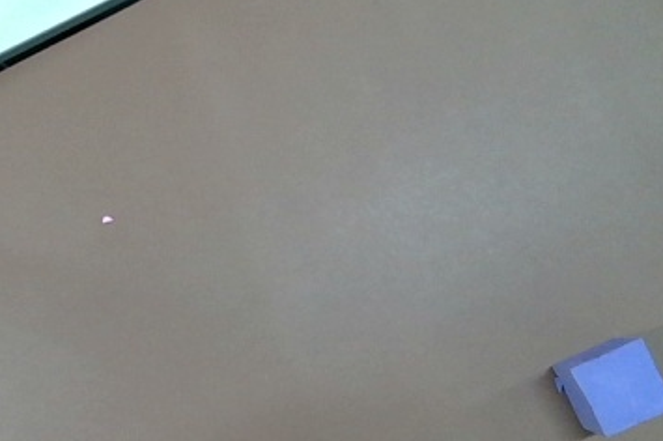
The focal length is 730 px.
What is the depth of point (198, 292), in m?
0.689
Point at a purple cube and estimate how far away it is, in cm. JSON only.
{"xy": [613, 382], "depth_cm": 57.3}
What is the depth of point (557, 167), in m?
0.635
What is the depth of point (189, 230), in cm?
69.1
